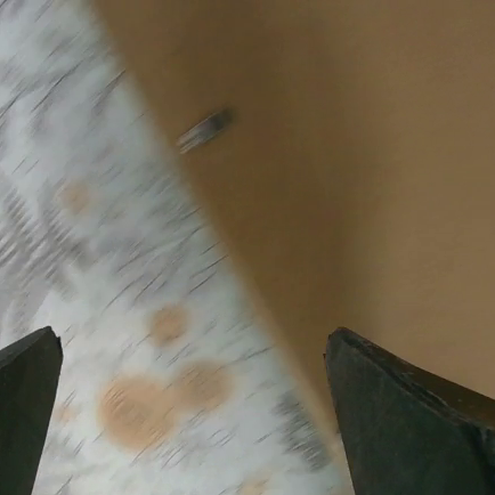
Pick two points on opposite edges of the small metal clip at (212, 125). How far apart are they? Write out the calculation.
True size ≈ 2.8 cm
Edge pixels: (179, 149), (231, 113)
Apparent size = √((231 - 179)² + (149 - 113)²) = 63 px
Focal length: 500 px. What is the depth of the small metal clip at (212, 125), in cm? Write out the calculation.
Distance = focal length · true size / apparent size = 500 · 2.8 / 63 = 22.2 cm
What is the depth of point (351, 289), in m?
0.23
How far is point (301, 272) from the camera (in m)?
0.23
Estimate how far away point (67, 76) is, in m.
0.24
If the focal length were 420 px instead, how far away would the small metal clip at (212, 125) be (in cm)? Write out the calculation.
Distance = focal length · true size / apparent size = 420 · 2.8 / 63 = 18.7 cm
